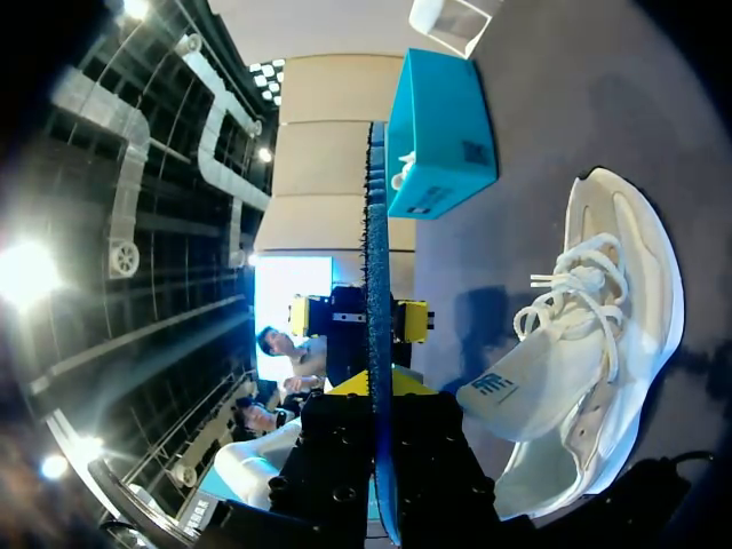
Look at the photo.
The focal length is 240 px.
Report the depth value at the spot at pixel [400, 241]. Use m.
2.01m

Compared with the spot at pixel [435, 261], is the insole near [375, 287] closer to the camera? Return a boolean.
True

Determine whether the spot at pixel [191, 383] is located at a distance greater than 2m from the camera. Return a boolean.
True

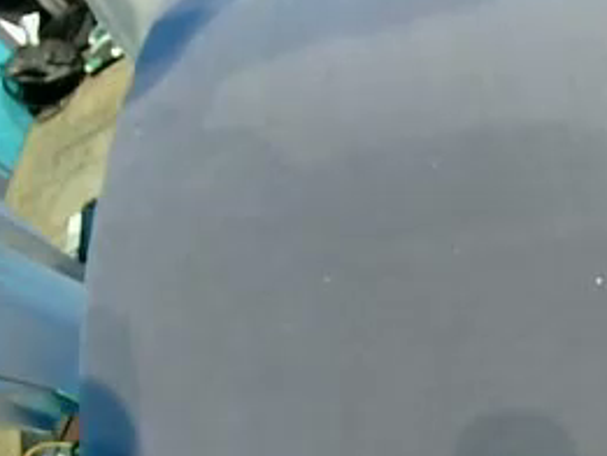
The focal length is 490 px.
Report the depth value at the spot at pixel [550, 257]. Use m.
0.26m

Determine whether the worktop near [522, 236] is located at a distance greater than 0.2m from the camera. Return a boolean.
True

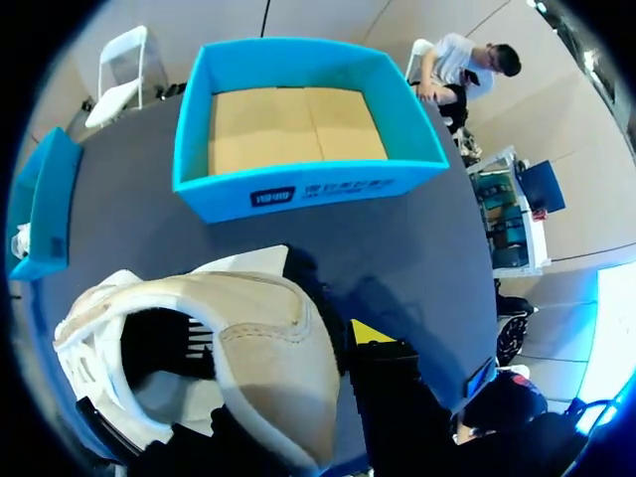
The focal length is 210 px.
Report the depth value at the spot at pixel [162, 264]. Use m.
0.25m

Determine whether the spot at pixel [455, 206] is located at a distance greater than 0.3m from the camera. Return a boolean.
True

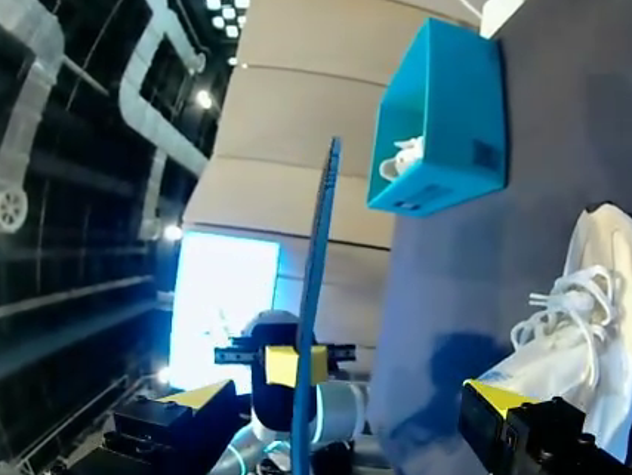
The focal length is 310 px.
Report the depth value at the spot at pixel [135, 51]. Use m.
3.81m

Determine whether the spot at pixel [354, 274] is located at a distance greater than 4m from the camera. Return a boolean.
False

